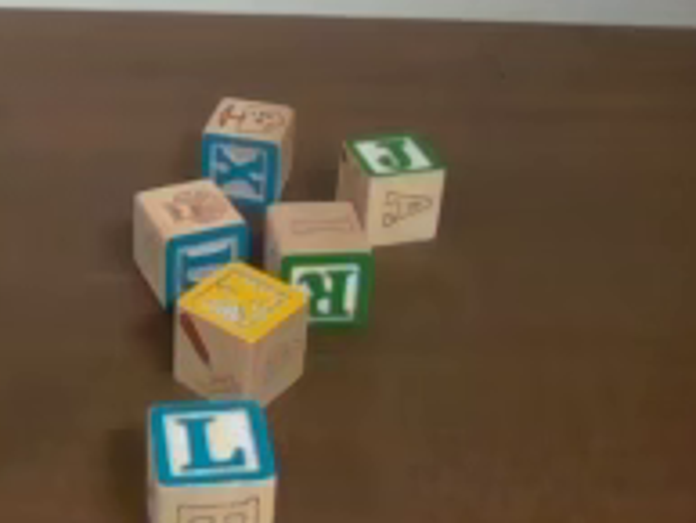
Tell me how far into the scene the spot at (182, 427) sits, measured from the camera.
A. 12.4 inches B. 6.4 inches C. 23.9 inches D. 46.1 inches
A.

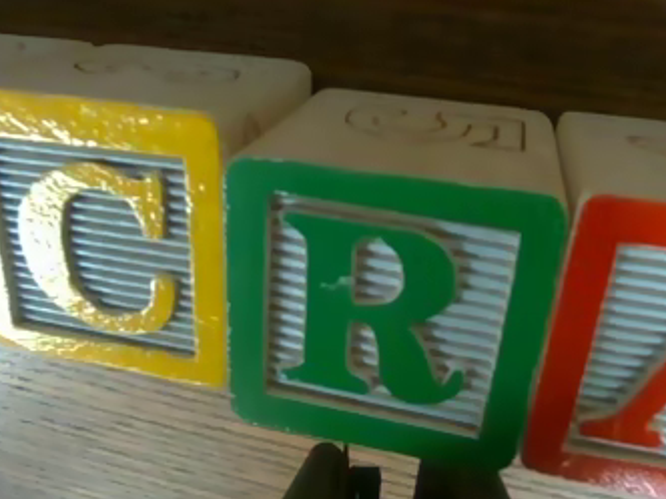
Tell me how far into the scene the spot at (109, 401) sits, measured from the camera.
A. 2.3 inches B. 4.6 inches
B.

